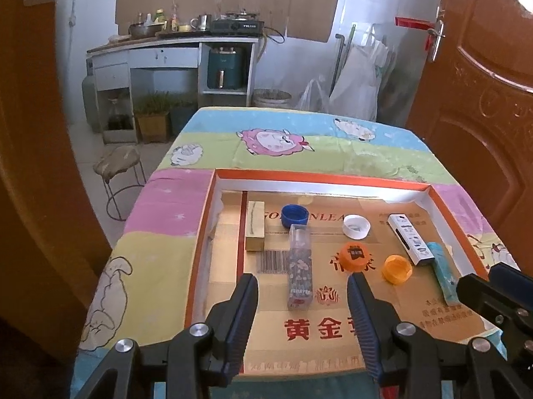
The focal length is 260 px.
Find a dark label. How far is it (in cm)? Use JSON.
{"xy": [355, 256], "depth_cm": 24.8}
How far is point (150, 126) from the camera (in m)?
1.512
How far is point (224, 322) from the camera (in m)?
0.082
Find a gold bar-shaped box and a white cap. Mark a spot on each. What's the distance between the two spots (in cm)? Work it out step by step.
Gold bar-shaped box: at (255, 224), depth: about 25.0 cm
White cap: at (356, 226), depth: about 28.7 cm
Offset in the image plane: about 10.6 cm
Depth offset = 28.7 - 25.0 = 3.7 cm
Total distance = sqrt(offset in the image plane^2 + depth offset^2) = sqrt(10.6^2 + 3.7^2) = 11.2 cm
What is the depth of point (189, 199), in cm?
29.3
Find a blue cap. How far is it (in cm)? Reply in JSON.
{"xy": [295, 214], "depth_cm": 28.7}
